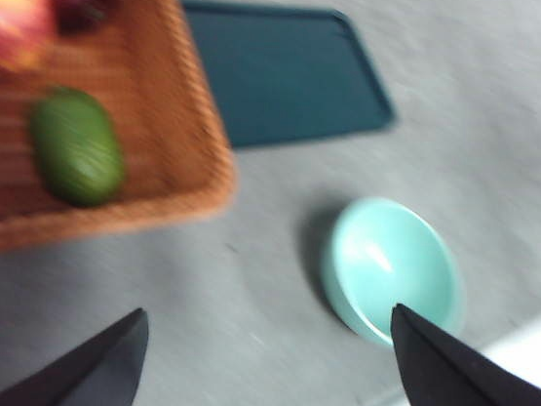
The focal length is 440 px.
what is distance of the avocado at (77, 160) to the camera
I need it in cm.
Approximately 26.9 cm.
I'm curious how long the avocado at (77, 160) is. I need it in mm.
About 81 mm, I think.
